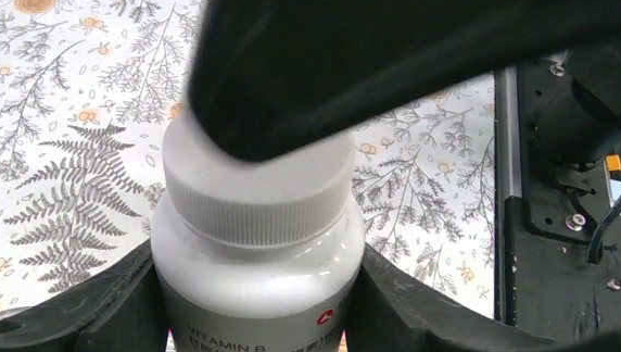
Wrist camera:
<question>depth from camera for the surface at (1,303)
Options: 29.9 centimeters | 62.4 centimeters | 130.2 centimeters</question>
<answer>29.9 centimeters</answer>
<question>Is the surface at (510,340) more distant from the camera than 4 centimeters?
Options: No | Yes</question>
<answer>Yes</answer>
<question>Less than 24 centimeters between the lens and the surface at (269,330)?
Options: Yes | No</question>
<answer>Yes</answer>
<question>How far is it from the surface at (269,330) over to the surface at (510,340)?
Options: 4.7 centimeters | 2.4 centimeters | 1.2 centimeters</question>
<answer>4.7 centimeters</answer>
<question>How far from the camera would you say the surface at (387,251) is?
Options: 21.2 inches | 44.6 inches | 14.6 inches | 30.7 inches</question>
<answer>14.6 inches</answer>
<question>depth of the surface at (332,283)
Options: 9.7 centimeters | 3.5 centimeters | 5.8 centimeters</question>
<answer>9.7 centimeters</answer>
